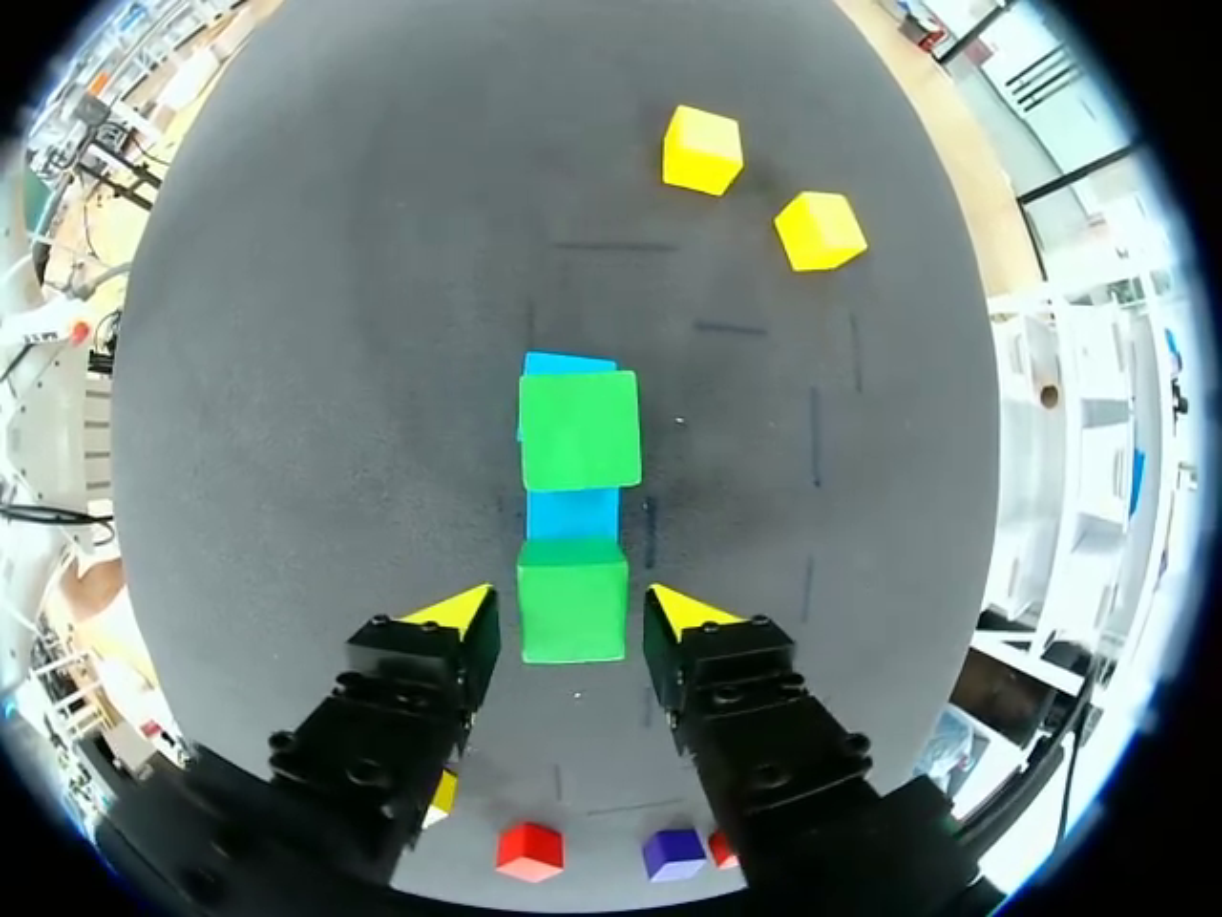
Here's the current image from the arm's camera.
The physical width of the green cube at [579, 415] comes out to 2.9 cm.
